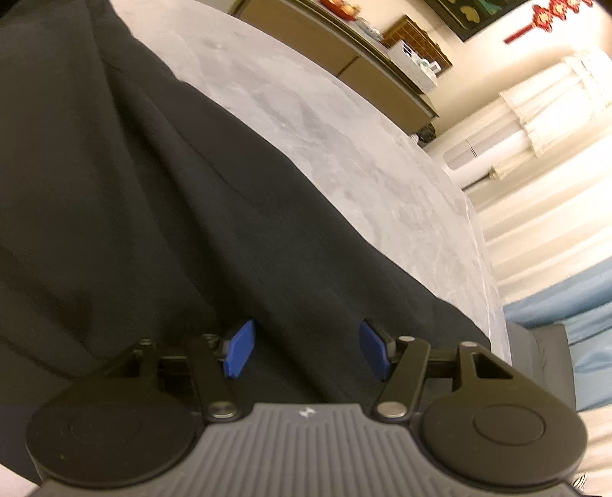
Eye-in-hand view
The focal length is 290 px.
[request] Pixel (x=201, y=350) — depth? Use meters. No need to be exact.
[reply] about 0.09 m
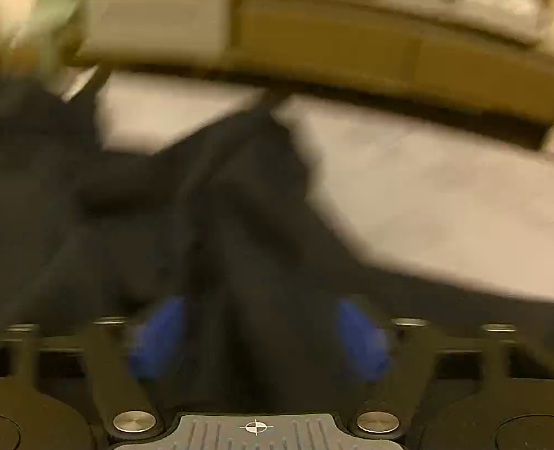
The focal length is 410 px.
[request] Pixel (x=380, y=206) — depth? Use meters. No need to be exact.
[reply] about 0.33 m
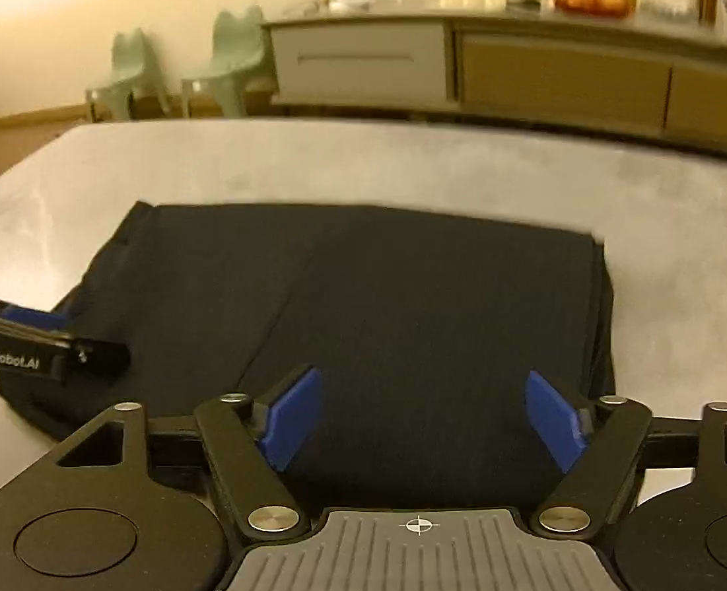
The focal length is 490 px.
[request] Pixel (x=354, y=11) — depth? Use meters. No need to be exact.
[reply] about 1.31 m
